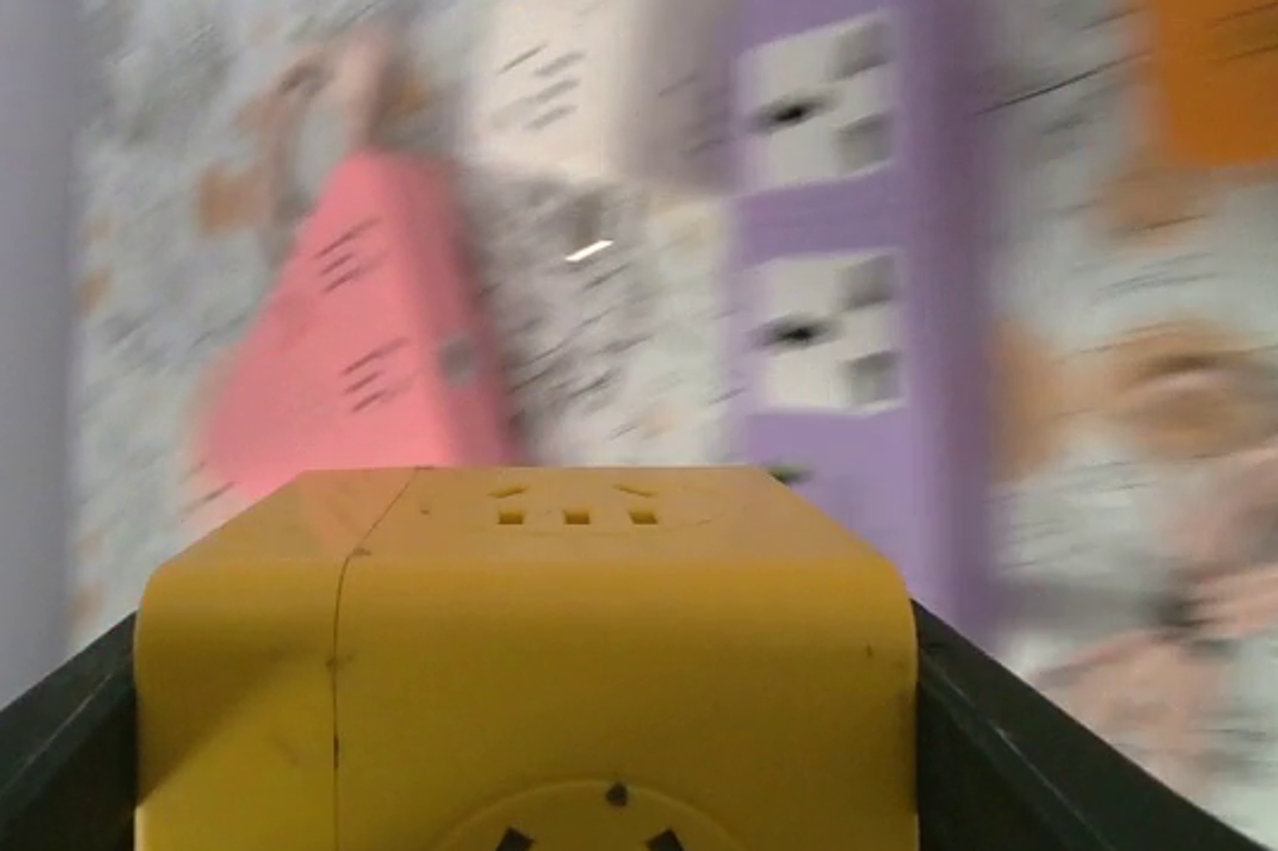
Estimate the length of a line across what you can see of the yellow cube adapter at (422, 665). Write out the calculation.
Physical size ~ 5.9 cm
Edge pixels: (137, 665), (916, 665)
Apparent size = 916 - 137 = 779 px
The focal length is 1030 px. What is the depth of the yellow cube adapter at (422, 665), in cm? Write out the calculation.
Depth = focal length * physical size / apparent size = 1030 * 5.9 / 779 = 7.8 cm
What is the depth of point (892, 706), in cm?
7.5
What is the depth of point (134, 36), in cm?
61.6
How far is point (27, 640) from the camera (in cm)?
72.5
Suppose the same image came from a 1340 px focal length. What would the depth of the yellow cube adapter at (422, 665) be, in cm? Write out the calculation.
Depth = focal length * physical size / apparent size = 1340 * 5.9 / 779 = 10.1 cm
